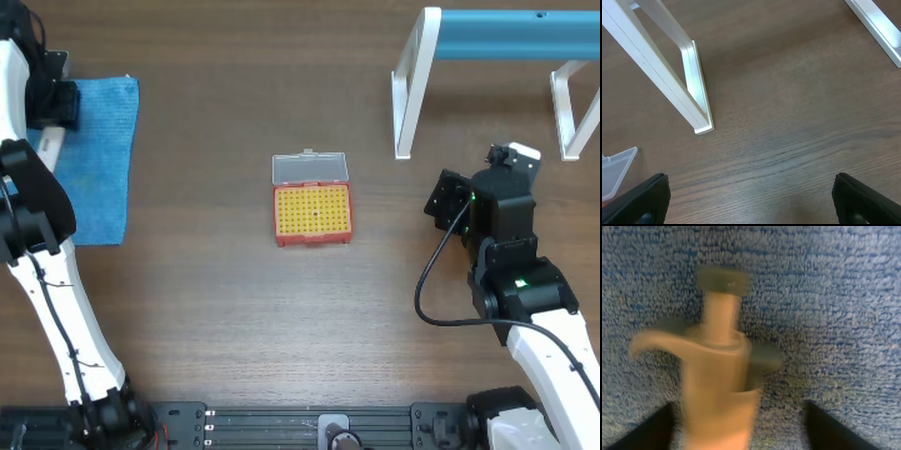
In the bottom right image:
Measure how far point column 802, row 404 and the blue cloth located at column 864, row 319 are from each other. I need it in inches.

around 1.9in

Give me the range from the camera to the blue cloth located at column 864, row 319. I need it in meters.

around 0.086m

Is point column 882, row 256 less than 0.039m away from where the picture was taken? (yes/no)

no

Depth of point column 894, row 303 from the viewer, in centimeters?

around 8.3cm

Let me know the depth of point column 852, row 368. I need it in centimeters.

around 9.5cm

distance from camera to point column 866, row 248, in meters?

around 0.076m

